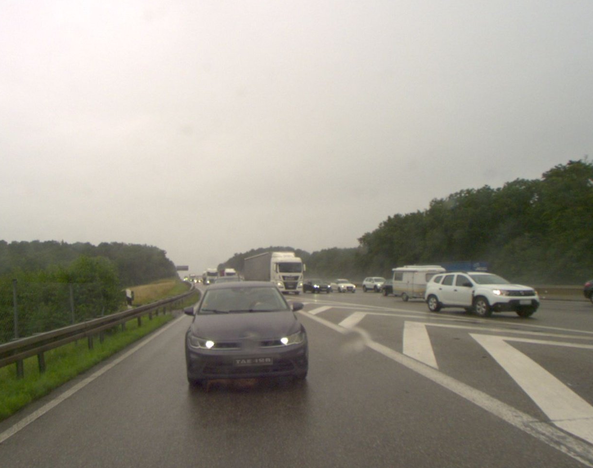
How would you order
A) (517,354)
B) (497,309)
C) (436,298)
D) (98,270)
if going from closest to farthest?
(517,354)
(98,270)
(497,309)
(436,298)

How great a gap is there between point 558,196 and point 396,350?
89.4 meters

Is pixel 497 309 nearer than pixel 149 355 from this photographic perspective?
No

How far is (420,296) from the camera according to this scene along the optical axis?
61.5 ft

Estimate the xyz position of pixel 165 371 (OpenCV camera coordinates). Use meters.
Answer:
(-2.44, 2.50, 7.52)

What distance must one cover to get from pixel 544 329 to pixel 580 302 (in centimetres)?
1513

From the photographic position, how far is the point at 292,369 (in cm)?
612

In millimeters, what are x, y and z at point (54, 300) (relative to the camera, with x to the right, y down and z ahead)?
(-7480, 2035, 12371)

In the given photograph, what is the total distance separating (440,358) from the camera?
823 cm

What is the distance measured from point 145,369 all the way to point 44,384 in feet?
6.43

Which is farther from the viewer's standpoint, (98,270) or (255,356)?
(98,270)

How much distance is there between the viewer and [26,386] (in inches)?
237

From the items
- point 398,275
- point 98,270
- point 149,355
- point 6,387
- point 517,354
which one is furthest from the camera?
point 398,275

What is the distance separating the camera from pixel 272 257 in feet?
142

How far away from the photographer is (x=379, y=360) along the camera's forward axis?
320 inches

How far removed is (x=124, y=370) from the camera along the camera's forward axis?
7668 mm

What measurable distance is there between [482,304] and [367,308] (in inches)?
236

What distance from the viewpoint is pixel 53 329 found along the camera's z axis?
12628 mm

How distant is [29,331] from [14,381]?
645 cm

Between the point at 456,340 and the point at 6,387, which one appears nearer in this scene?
the point at 6,387

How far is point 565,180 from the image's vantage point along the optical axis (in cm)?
8534

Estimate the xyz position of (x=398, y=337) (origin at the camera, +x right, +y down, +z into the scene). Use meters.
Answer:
(2.37, 2.59, 11.02)

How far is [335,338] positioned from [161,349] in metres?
4.26
